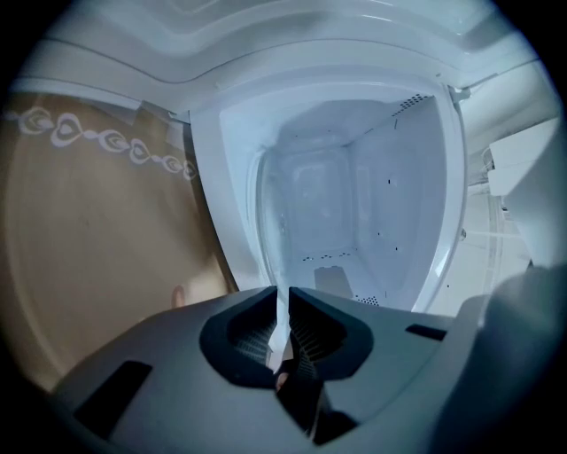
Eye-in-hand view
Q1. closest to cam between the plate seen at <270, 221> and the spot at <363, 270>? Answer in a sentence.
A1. Of the two, the plate seen at <270, 221> and the spot at <363, 270>, the one nearest the camera is the plate seen at <270, 221>.

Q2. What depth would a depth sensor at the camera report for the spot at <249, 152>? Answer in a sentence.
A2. Along the camera's viewing axis, the spot at <249, 152> is 134 mm out.

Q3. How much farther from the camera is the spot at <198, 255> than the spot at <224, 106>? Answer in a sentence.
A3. Depth-wise, the spot at <198, 255> exceeds the spot at <224, 106> by 34 mm.

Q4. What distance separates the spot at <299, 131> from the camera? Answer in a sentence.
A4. The spot at <299, 131> appears at a camera distance of 212 mm.

